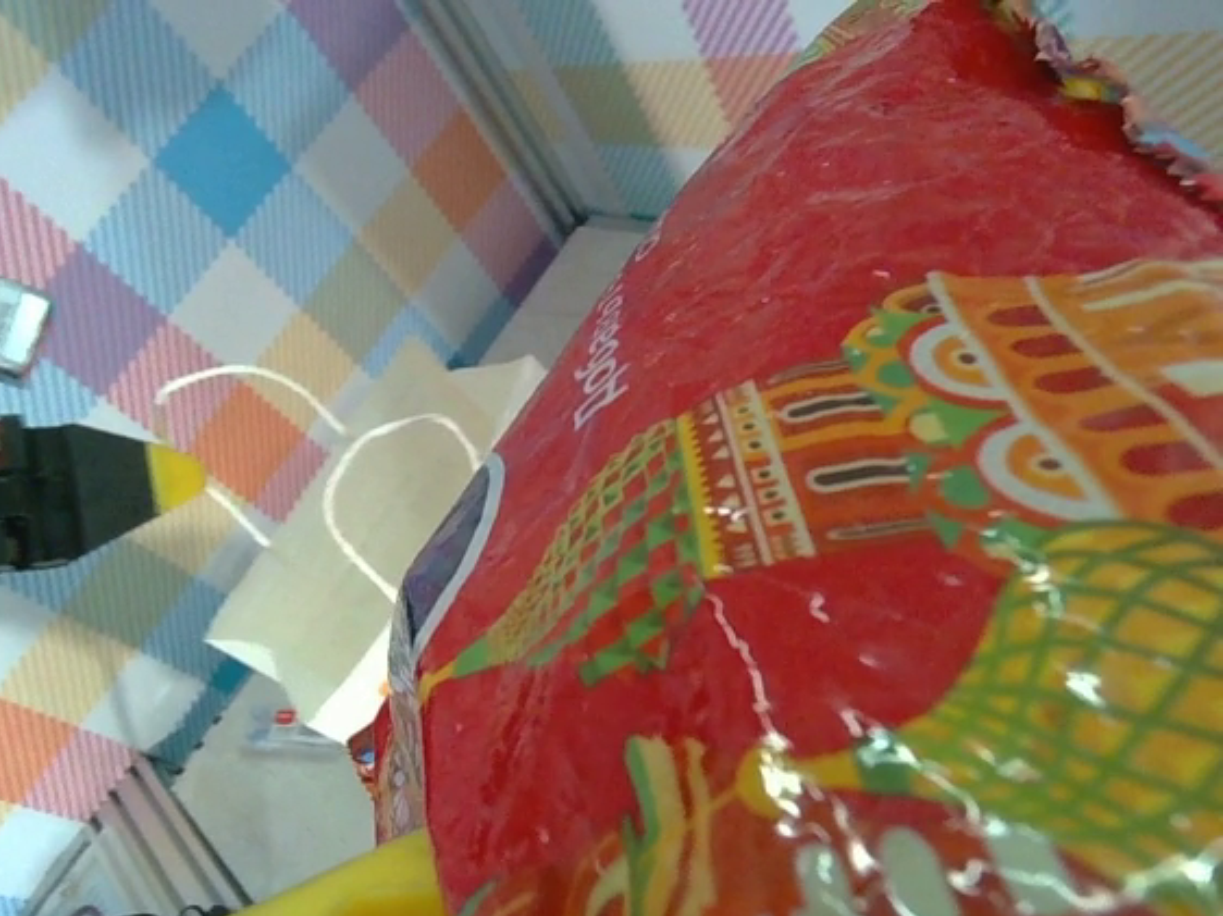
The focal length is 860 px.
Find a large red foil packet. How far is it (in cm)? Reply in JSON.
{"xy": [804, 723], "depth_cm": 5.6}
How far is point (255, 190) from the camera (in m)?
0.740
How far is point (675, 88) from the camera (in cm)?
70.9
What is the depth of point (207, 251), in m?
0.730
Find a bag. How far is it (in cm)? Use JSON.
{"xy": [305, 619], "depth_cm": 41.3}
